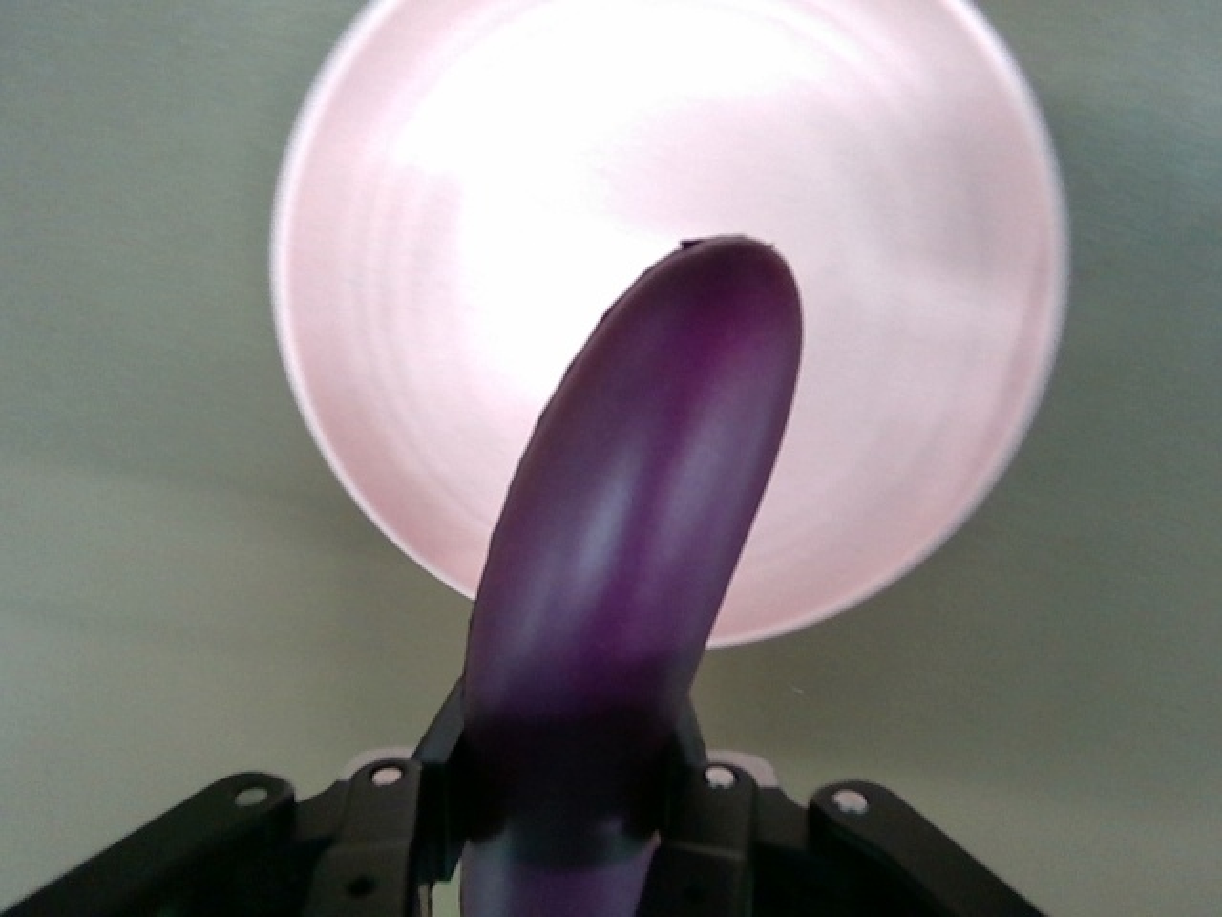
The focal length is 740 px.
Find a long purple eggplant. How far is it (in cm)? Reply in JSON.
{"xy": [652, 453], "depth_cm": 9.8}
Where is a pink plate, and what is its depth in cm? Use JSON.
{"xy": [499, 157], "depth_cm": 18.9}
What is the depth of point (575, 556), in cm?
10.2
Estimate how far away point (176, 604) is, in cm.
27.7
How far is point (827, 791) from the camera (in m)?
0.113
